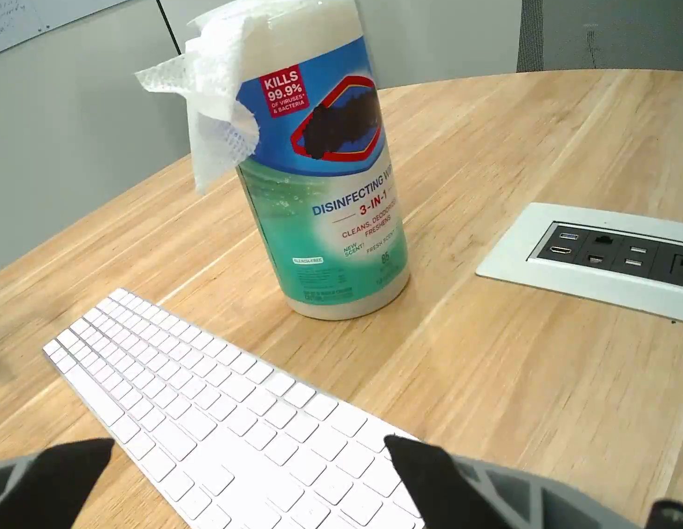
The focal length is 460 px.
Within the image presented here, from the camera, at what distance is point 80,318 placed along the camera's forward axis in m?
0.460

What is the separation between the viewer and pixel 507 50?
7.846 feet

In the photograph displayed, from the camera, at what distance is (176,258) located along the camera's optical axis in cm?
53.5

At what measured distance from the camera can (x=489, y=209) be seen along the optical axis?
17.73 inches

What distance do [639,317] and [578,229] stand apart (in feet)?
0.368

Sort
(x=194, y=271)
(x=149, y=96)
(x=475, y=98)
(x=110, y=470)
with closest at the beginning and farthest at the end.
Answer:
(x=110, y=470) < (x=194, y=271) < (x=475, y=98) < (x=149, y=96)

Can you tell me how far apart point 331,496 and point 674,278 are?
0.893 feet

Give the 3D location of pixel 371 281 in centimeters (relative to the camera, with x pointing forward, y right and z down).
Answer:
(34.0, 2.4, 1.1)

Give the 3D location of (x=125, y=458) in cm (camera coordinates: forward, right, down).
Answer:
(27.6, -14.6, 13.2)

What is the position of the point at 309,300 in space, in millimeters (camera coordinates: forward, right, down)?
(349, -22, 25)

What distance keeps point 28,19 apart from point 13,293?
1.644 meters

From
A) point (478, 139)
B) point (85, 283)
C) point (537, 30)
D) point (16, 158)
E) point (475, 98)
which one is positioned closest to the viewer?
point (85, 283)

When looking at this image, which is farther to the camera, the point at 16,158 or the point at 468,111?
the point at 16,158

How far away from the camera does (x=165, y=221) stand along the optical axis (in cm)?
66.3

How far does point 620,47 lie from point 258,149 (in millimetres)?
879

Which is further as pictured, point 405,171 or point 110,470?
point 405,171

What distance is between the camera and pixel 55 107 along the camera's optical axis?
1.753m

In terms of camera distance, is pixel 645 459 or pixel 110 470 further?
pixel 110 470

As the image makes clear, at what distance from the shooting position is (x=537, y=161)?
51.5 cm

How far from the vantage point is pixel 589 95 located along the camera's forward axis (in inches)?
25.90

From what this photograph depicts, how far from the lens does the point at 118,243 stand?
0.638 meters

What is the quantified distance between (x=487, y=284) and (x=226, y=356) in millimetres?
203

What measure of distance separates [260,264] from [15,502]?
16.05 inches
